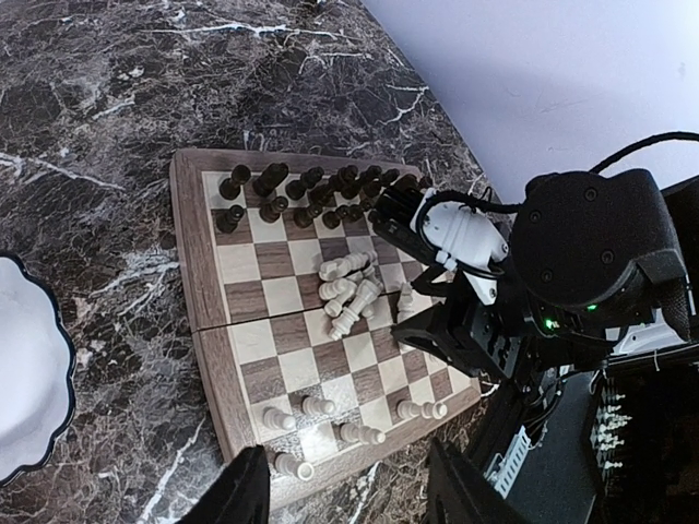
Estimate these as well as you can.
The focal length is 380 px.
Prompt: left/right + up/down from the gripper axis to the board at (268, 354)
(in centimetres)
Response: Left 5.6 centimetres / down 8.2 centimetres

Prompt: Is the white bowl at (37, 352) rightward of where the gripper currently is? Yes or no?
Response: No

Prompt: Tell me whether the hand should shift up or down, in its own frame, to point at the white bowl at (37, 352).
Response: Down

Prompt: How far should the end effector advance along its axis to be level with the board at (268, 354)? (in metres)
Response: About 0.154 metres

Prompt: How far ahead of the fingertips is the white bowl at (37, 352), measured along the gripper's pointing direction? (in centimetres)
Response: About 8.2 centimetres

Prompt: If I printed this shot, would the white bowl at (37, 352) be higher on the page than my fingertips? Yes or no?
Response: Yes

